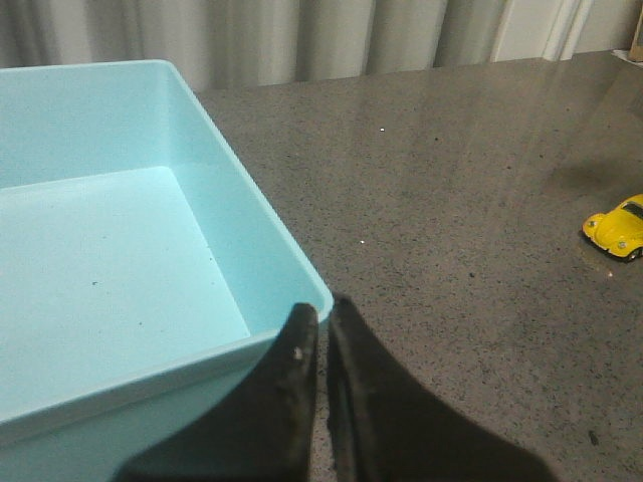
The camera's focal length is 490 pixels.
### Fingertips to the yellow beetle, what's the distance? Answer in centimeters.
My estimate: 41.8 centimeters.

